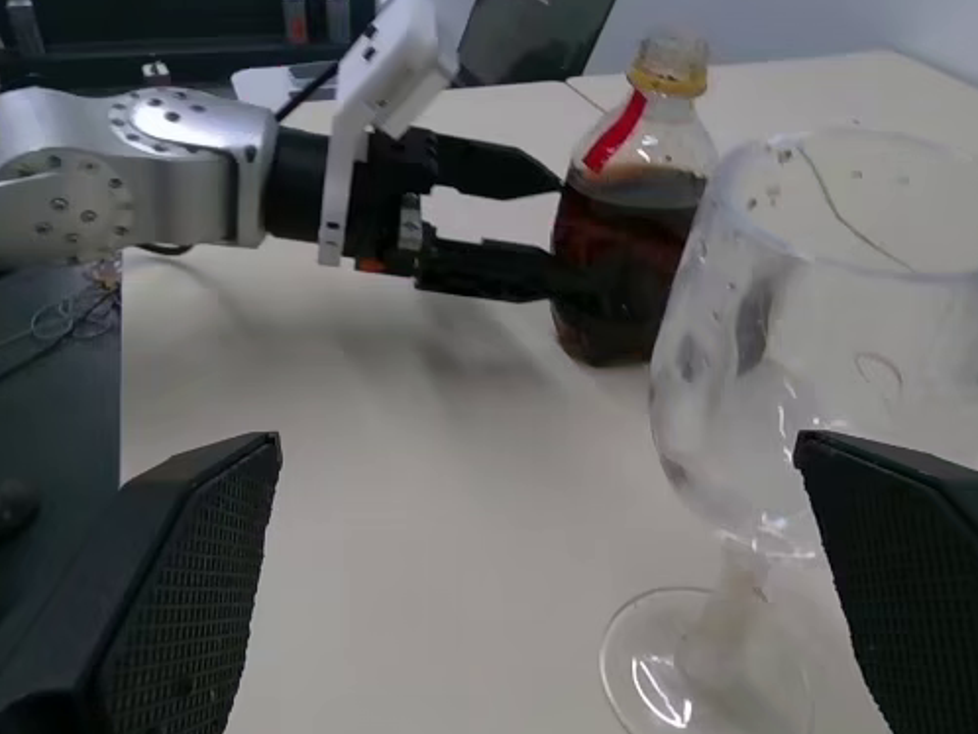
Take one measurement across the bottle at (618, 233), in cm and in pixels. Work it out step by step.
True span: about 14.7 cm
Opposite edges: (577, 358), (685, 38)
Span in the image = sqrt((685 - 577)^2 + (358 - 38)^2) = 338 px
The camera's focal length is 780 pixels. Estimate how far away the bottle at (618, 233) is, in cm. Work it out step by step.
Distance = focal length * true span / span in the image = 780 * 14.7 / 338 = 33.9 cm
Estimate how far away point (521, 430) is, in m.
0.342
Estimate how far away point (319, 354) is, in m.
0.377
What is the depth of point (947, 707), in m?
0.072
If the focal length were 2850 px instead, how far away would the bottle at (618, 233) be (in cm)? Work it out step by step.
Distance = focal length * true span / span in the image = 2850 * 14.7 / 338 = 123.9 cm
